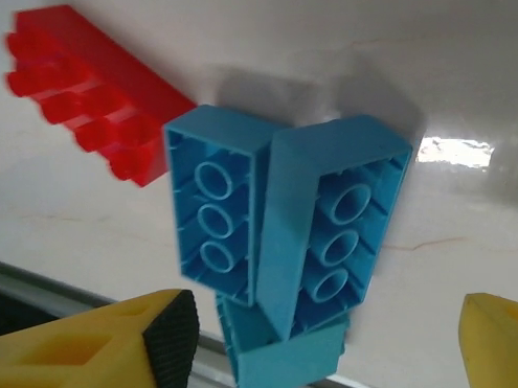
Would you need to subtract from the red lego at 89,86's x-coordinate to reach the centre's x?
no

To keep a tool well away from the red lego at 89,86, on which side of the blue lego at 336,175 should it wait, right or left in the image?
right

